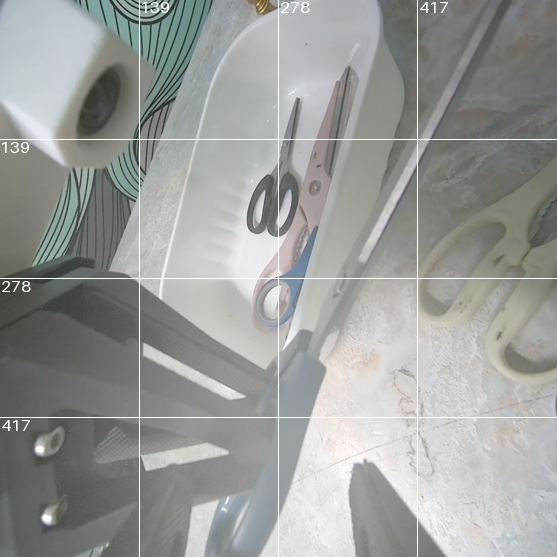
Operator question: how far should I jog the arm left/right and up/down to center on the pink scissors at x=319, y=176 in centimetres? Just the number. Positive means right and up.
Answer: 3.9, 4.7
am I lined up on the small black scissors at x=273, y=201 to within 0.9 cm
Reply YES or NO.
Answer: NO.
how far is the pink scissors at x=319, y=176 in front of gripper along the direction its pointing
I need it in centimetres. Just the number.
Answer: 19.6
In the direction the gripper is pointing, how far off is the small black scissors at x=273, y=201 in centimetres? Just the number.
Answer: 23.3
